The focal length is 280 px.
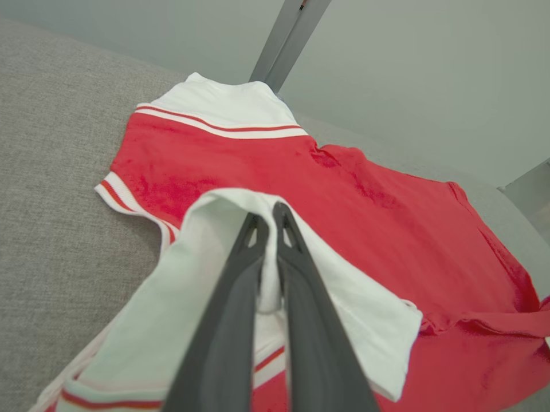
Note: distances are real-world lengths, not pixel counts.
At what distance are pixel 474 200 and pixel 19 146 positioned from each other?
21.27 inches

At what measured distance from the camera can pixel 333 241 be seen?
8.39 inches

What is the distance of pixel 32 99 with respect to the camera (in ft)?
0.55

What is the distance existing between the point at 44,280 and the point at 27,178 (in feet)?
0.20

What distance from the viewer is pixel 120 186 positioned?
0.16m

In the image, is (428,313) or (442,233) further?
(442,233)

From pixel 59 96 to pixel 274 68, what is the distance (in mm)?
473

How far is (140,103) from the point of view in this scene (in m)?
0.21

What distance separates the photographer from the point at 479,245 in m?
0.34

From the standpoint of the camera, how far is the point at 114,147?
0.18 meters

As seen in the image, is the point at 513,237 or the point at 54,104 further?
the point at 513,237

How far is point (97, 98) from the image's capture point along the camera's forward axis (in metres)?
0.20

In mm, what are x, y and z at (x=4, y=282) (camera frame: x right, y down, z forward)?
(-117, 34, 111)

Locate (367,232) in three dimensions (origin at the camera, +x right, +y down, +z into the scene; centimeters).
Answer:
(7.7, 2.2, 23.9)

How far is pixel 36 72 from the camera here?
18.5cm

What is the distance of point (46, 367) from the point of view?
104 mm

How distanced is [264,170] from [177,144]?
70mm

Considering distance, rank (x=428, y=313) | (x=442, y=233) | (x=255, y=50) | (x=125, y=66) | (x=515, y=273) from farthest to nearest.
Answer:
(x=255, y=50)
(x=515, y=273)
(x=442, y=233)
(x=125, y=66)
(x=428, y=313)

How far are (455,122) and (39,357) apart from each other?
92.6cm

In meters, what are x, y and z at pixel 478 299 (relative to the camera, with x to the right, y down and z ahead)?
(0.183, 0.084, 0.260)

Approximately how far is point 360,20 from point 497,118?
0.53 metres

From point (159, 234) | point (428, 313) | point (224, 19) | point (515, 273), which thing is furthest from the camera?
point (224, 19)
